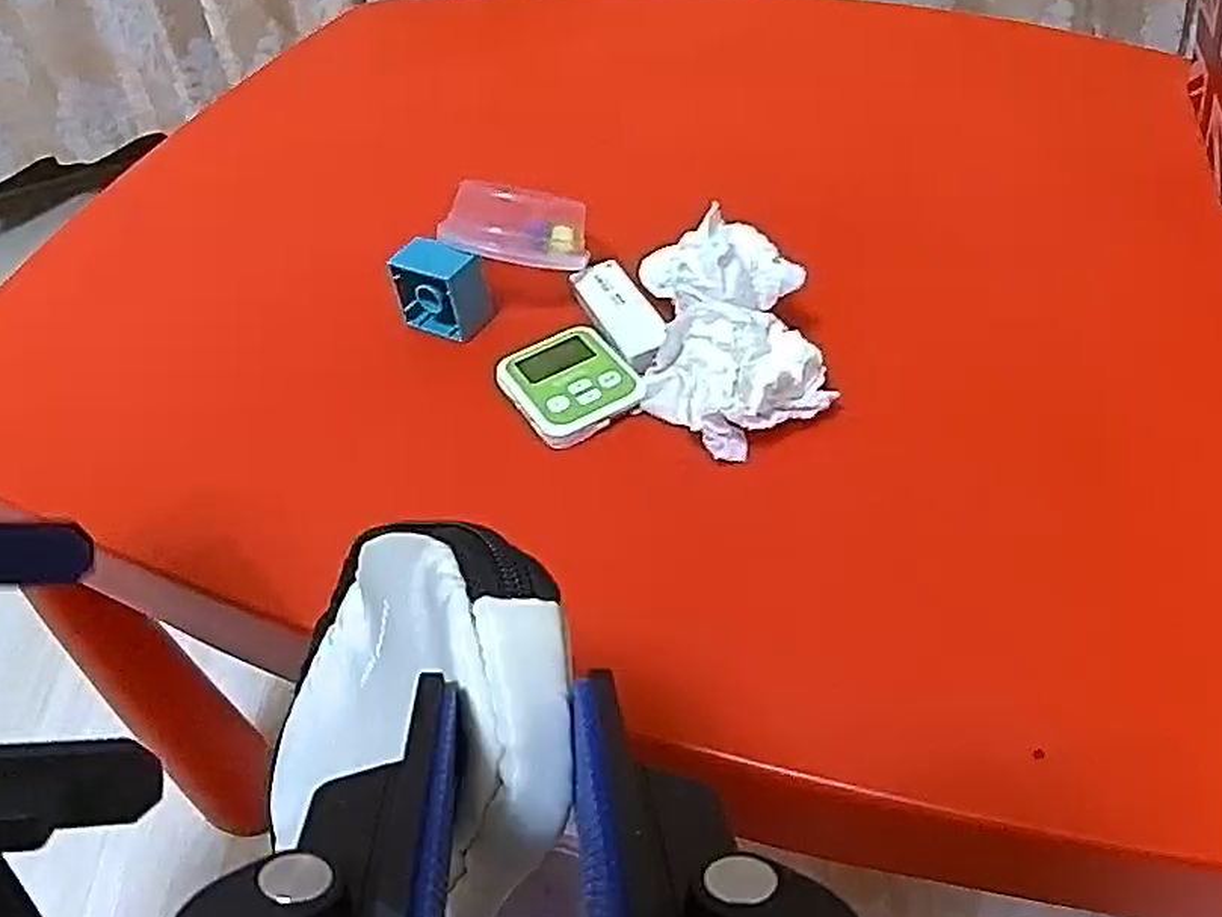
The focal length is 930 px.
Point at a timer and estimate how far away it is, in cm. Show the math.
Location: (571, 387)
Endpoints: (519, 412), (621, 352)
Size in pixels = sqrt((621 - 519)**2 + (412 - 352)**2) = 118 px
Real size ~ 4.2 cm
Depth = focal length * real size / size in pixels = 930 * 4.2 / 118 = 33.1 cm
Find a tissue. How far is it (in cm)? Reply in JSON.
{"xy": [724, 331], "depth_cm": 28.6}
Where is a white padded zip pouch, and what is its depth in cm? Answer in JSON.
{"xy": [376, 657], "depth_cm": 15.4}
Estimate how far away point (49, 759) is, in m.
0.141
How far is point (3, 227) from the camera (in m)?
1.732
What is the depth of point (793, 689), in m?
0.229
